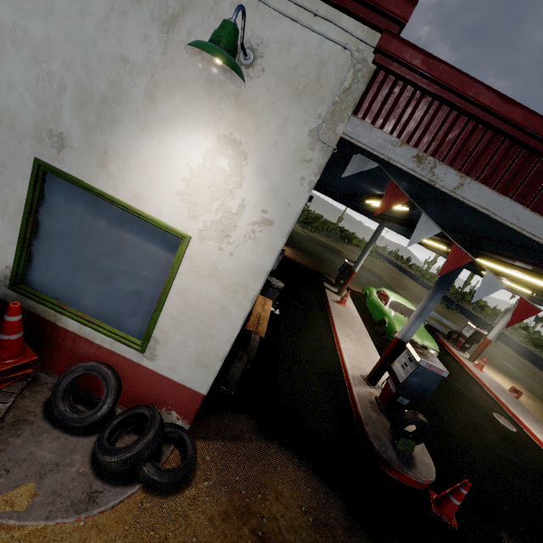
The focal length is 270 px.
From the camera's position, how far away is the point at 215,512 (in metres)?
3.01

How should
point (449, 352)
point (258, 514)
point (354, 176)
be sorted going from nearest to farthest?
point (258, 514)
point (354, 176)
point (449, 352)

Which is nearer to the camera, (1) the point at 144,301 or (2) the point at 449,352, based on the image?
(1) the point at 144,301

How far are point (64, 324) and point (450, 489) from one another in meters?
6.30

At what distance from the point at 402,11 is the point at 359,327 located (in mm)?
9277

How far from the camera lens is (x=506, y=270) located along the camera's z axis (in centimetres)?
705

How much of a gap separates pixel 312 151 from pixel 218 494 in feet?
12.9

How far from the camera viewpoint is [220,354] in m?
3.17

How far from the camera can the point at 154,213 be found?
110 inches

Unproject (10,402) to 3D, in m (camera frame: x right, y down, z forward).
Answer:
(-2.81, 1.41, 2.92)

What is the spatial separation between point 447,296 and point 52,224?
54.2 metres

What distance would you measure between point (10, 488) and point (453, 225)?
7.68 metres

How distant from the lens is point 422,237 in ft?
9.67

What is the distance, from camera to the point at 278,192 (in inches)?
103

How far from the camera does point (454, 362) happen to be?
40.9 feet

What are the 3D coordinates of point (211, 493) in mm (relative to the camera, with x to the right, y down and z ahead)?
(-698, 2590, 3170)

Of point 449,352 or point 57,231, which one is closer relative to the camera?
point 57,231

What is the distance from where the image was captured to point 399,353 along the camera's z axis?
638 cm

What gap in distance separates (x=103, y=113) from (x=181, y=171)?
2.92ft

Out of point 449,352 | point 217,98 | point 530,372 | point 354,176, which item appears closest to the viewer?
point 217,98

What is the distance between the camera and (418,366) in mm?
5340

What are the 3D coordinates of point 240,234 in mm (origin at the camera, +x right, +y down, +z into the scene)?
(-315, -375, 2762)
